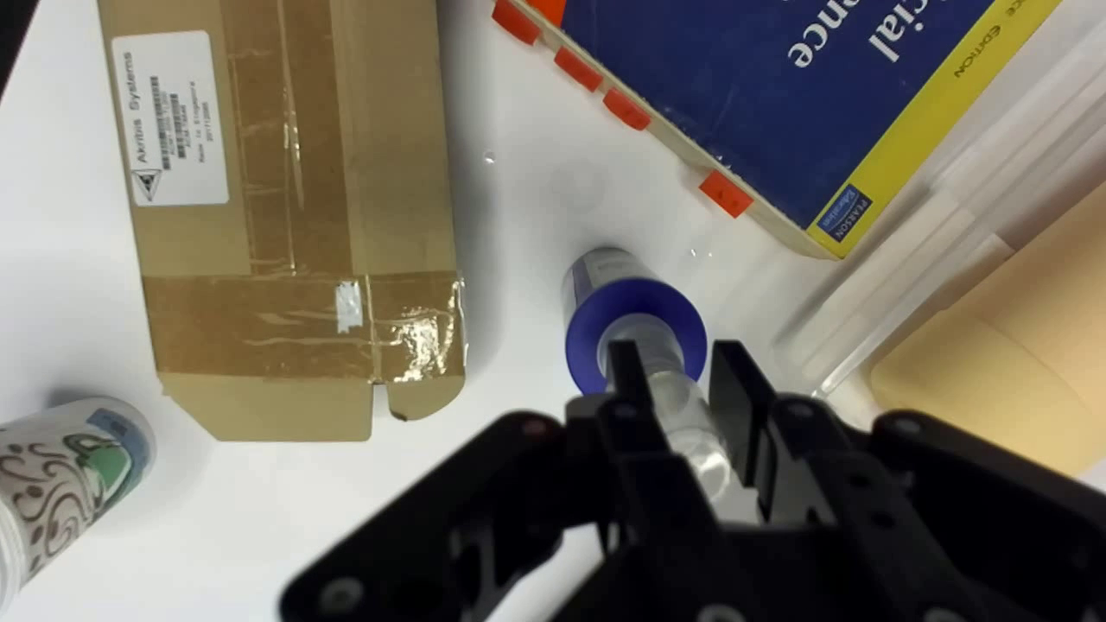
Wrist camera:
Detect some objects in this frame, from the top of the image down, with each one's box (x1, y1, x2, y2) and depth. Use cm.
1. brown cardboard box: [99, 0, 464, 441], 28.6 cm
2. blue and yellow book: [494, 0, 1060, 258], 30.5 cm
3. clear plastic container: [773, 6, 1106, 398], 34.5 cm
4. clear plastic container: [648, 371, 734, 503], 16.2 cm
5. white paper cup: [0, 398, 155, 612], 29.0 cm

